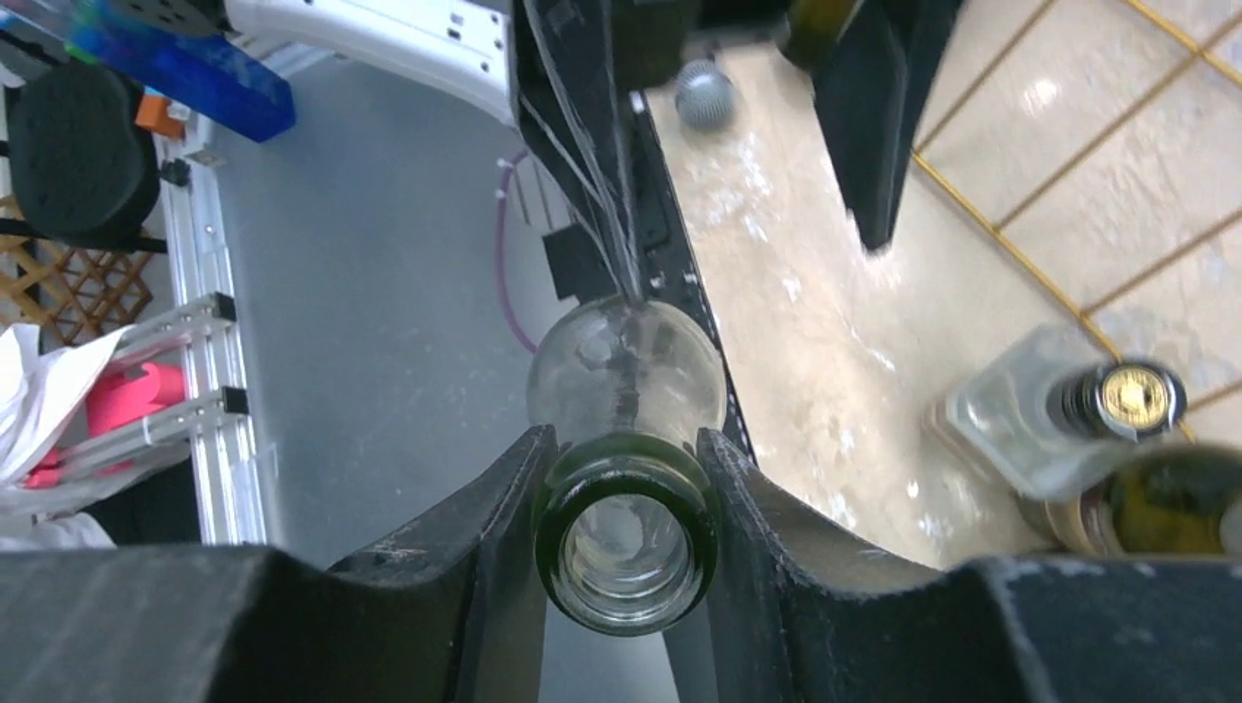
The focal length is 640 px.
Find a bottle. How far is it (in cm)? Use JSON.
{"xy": [1049, 418], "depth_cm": 25.5}
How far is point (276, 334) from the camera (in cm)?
68.8
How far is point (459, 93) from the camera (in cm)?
43.2
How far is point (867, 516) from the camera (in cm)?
48.8
